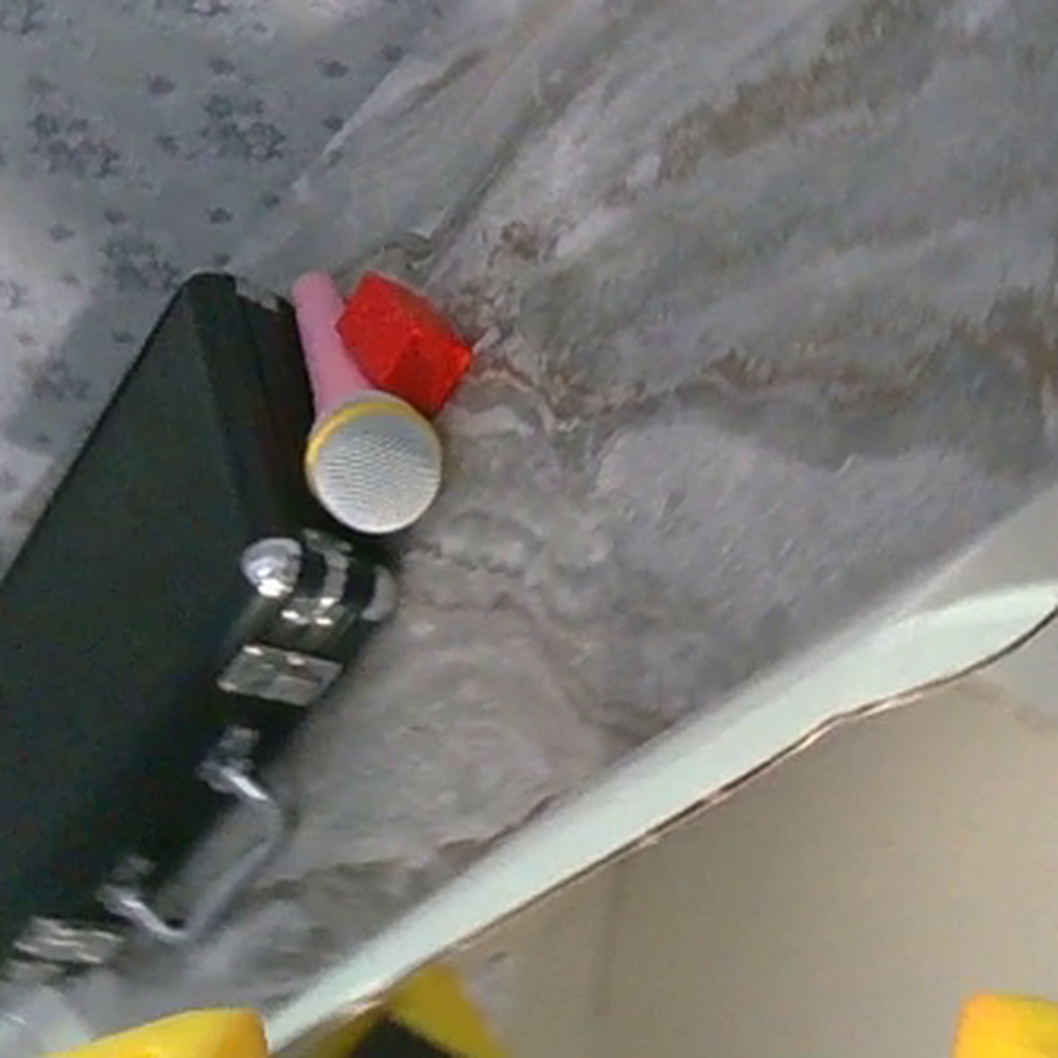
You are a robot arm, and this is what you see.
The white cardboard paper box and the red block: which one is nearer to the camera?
the white cardboard paper box
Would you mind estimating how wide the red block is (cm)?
3.9 centimeters
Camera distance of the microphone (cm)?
46.0 centimeters
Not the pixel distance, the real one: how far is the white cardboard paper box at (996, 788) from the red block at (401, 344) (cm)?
29.6 centimeters
